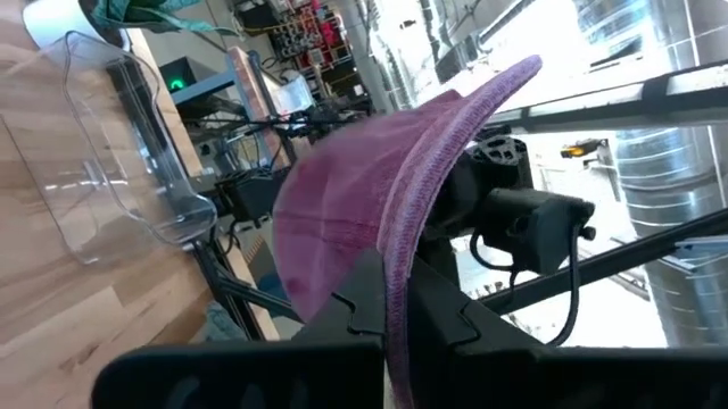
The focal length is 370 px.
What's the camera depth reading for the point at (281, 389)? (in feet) 0.1
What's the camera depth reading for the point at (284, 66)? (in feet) 16.6
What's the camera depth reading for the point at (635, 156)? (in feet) 8.0
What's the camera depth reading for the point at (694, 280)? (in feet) 7.8
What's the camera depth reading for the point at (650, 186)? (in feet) 8.0
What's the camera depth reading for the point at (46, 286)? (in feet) 1.3
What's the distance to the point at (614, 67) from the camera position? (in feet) 7.8
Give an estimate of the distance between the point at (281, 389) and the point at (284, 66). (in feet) 18.1
